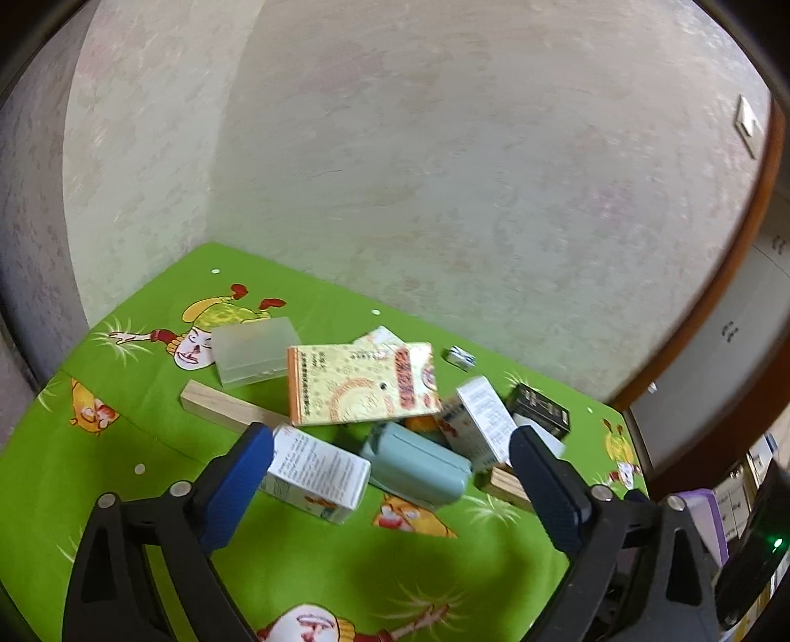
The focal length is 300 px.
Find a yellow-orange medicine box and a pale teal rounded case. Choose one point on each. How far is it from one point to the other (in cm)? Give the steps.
Yellow-orange medicine box: at (361, 385), depth ~ 18.9 cm
Pale teal rounded case: at (415, 464), depth ~ 18.8 cm
Gap in the image plane ~ 6.5 cm
Depth gap = 18.9 - 18.8 = 0.1 cm
Distance = sqrt(gap in the image plane**2 + depth gap**2) = sqrt(6.5**2 + 0.1**2) = 6.5 cm
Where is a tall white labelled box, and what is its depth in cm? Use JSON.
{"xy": [484, 425], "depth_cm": 21.1}
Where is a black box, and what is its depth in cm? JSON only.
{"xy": [538, 410], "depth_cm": 30.5}
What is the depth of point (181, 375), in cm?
21.7
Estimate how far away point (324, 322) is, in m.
0.34
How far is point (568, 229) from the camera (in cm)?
31.3
